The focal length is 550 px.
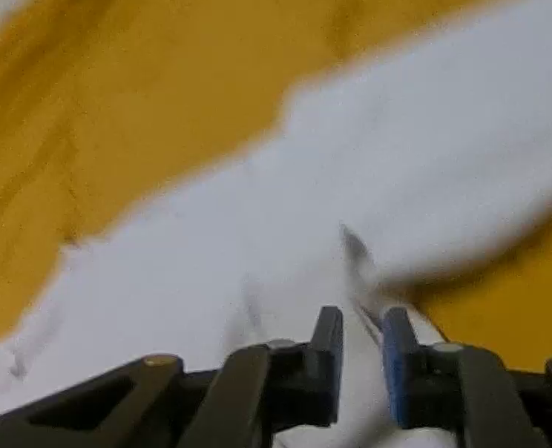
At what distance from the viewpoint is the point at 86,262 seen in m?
0.429

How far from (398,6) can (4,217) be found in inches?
26.90

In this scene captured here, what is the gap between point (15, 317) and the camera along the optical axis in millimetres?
506

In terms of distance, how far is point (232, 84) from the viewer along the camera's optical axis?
0.504m

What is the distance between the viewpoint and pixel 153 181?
483 mm

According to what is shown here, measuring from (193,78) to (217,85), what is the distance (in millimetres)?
87

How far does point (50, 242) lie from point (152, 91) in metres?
0.231

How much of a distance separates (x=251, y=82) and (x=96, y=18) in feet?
3.523

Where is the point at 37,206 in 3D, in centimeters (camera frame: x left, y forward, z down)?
(32.5, 70.5, -1.9)

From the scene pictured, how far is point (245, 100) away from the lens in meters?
0.459

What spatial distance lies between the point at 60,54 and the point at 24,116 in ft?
0.628

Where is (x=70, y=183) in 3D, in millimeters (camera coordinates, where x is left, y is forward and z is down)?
(257, 659, -47)

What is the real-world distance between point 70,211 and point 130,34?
1.987 ft

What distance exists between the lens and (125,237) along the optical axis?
16.13 inches

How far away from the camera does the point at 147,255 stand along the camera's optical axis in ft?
1.220

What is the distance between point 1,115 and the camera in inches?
52.43

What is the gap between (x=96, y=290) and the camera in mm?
395

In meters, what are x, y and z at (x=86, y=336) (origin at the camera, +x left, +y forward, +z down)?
(0.134, 0.368, 0.079)
